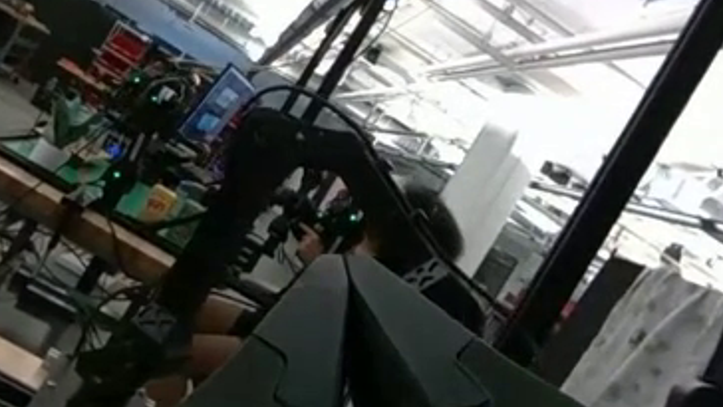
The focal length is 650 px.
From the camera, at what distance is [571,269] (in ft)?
2.482

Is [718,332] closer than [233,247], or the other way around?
[233,247]

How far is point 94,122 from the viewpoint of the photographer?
1.901 meters

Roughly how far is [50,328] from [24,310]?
0.427 feet

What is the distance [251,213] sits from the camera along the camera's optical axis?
66.7 cm

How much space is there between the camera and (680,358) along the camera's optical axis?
301.5 centimetres

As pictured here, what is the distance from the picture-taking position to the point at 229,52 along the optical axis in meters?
4.869

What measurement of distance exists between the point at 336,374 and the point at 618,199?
745 millimetres

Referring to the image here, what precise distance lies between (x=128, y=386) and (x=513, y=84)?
4.520 meters

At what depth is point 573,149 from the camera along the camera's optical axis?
15.219ft

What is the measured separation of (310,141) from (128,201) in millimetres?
1313

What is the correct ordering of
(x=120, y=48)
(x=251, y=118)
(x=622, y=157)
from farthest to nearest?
(x=120, y=48)
(x=622, y=157)
(x=251, y=118)

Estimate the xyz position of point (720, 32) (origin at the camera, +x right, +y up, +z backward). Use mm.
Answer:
(393, 190, -744)

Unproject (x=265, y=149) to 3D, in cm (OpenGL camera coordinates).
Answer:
(-10.0, 5.5, -65.5)

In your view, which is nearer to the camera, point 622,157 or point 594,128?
point 622,157

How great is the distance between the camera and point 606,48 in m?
3.662

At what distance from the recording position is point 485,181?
463.2cm

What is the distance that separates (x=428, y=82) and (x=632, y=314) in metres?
2.253

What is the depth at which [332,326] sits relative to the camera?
0.078 m

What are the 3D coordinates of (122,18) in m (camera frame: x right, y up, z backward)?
(-1.792, 1.382, -4.593)

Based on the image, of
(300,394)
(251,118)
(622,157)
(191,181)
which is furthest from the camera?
(191,181)

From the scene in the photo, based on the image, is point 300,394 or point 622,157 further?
point 622,157

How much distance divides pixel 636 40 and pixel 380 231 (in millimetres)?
3198
